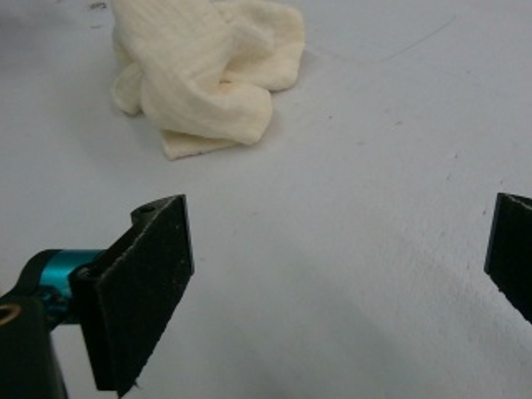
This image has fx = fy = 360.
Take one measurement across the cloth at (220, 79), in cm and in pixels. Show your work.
Actual size ≈ 12.5 cm
Endpoints: (115, 79), (295, 79)
Apparent size = 295 − 115 = 180 px
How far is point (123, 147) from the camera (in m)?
0.226
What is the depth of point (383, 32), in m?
0.320
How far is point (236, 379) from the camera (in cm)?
13.4
